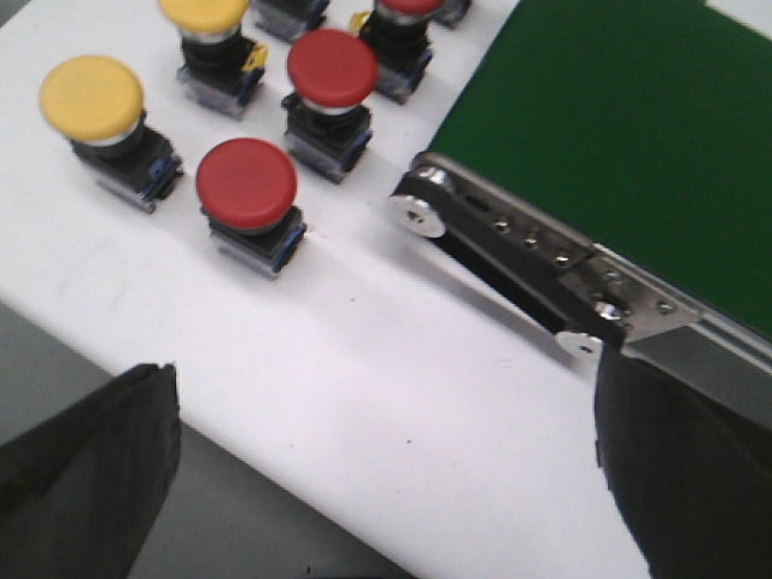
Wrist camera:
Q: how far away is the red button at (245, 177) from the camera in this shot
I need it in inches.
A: 9.1in, roughly.
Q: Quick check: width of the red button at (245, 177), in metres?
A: Close to 0.037m.
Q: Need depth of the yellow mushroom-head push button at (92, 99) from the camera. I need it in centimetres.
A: Around 23.1cm.
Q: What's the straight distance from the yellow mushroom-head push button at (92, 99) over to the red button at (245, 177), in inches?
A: Straight line: 2.6in.
